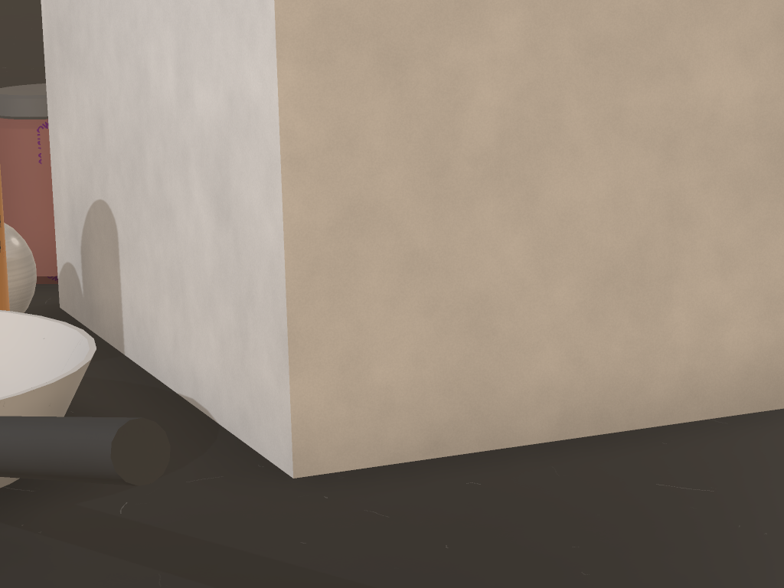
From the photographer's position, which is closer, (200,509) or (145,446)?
(145,446)

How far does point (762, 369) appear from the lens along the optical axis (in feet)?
3.163

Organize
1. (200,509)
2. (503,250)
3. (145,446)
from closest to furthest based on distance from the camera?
(145,446)
(200,509)
(503,250)

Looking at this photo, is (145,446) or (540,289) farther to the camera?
(540,289)

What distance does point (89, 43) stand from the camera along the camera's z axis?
1.120 meters

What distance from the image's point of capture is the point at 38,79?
264.2cm

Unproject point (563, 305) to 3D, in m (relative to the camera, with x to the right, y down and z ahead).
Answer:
(0.074, 0.005, 0.919)

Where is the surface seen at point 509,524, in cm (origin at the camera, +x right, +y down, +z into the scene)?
(4.5, 8.8, 81.5)

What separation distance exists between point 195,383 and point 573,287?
0.639 ft

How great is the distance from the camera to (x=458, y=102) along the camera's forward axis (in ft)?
2.900

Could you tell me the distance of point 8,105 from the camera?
4.268 ft

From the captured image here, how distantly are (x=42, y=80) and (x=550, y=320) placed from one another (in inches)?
70.66

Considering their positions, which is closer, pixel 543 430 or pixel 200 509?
pixel 200 509

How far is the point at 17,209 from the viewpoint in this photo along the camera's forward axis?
130.8 cm

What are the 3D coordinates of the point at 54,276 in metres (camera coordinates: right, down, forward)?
(-0.207, -0.011, 1.312)

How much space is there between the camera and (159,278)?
3.419ft

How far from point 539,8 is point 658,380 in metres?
0.175

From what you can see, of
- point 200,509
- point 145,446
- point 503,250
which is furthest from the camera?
point 503,250

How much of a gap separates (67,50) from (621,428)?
15.99 inches

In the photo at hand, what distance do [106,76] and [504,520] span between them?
1.275 ft

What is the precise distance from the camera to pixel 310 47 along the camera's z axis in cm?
85.5

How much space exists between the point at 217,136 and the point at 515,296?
0.486ft

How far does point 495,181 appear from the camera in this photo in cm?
89.7
